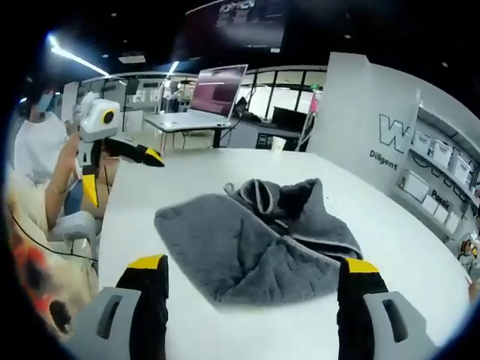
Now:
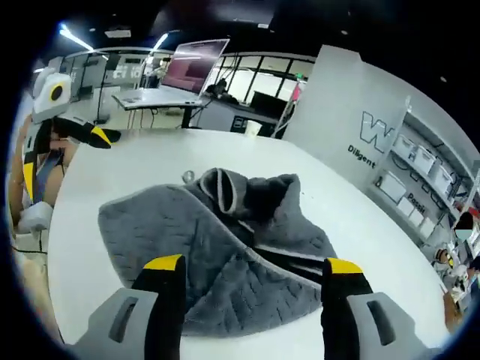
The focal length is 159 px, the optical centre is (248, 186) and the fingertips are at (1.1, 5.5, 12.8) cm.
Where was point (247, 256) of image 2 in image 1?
[285, 241]
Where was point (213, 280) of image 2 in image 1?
[258, 261]
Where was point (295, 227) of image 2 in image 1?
[321, 219]
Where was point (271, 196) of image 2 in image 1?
[300, 198]
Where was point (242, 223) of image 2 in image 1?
[278, 221]
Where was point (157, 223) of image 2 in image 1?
[209, 222]
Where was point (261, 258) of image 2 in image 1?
[295, 242]
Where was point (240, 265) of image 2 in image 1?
[279, 248]
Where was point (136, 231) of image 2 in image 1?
[191, 228]
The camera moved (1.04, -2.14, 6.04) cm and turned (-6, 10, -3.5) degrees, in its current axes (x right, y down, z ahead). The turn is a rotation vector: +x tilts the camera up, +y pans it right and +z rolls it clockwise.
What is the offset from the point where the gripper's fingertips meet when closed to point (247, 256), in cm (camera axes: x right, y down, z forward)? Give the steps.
Same point in image 1: (285, 241)
Lens distortion: small
With the camera's turn undone = (285, 241) rotated by (6, -10, 3.5) degrees = (253, 223)
Parallax in y = 223 - 256 = -33 px
Pixels from centre = 223 - 186 = 37 px
Depth = (focal length * move down - pixels from centre * move ahead) / parallax = (159 * (-2.14) - 37 * 6.04) / (-33) = (-340.26 - 223.48) / (-33) = -563.74 / (-33) = 17.1 cm
Right of the camera: about -0.1 cm
Down from the camera: about 8.1 cm
From the fingertips = (right, down, depth) - fingertips = (-0.1, 8.1, 17.1) - (1.1, 5.5, 12.8) = (-1.2, 2.6, 4.3) cm
Between the fingers? no
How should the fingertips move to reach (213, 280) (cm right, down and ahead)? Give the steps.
Same point in image 1: (258, 261)
Lens distortion: too large to triangulate
Depth: about 14.6 cm
Right of the camera: about -3.8 cm
Down from the camera: about 10.1 cm
From the fingertips = (right, down, depth) - fingertips = (-3.8, 10.1, 14.6) - (1.1, 5.5, 12.8) = (-4.9, 4.6, 1.8) cm
Between the fingers? no
